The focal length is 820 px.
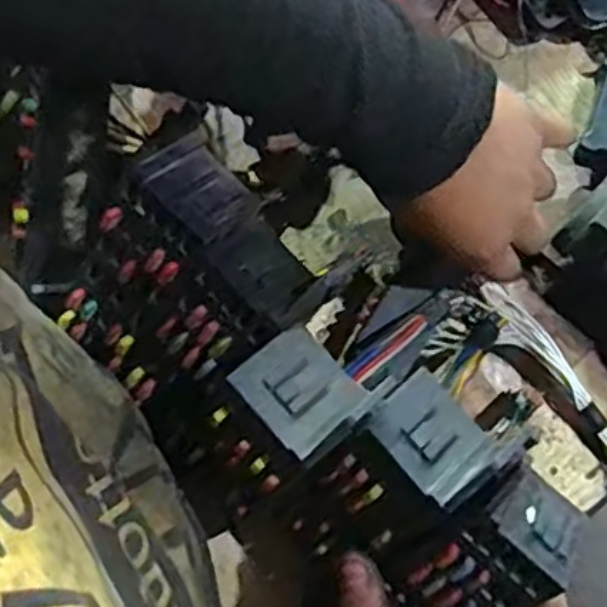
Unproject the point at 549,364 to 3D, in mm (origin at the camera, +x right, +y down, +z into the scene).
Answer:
(135, 34, 443)

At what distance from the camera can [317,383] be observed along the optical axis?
12.27 inches

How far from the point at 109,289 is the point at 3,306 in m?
0.074

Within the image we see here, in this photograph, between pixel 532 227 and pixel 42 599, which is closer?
pixel 42 599

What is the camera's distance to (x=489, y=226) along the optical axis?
1.197ft

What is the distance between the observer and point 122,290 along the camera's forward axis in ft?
1.225

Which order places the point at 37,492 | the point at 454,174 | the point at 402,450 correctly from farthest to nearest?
the point at 454,174 > the point at 402,450 > the point at 37,492

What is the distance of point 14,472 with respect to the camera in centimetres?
26.6

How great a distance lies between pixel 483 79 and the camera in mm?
341

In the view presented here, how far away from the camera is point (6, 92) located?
0.427m

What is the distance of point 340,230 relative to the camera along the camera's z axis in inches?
18.60

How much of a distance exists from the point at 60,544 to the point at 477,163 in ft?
0.695

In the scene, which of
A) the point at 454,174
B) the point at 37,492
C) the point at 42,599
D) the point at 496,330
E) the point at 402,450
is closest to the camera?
the point at 42,599

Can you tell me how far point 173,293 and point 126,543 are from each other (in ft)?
0.322

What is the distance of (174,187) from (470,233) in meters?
0.132

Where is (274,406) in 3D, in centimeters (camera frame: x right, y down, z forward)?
(-1.0, 3.7, 30.9)

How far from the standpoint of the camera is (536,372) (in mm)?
447

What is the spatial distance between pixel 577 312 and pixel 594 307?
10mm

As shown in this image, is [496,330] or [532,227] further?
[496,330]

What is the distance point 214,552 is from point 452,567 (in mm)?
169

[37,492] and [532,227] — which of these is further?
[532,227]

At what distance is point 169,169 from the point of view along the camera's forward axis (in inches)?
13.19

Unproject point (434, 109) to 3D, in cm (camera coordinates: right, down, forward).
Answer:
(5.2, -7.7, 31.5)
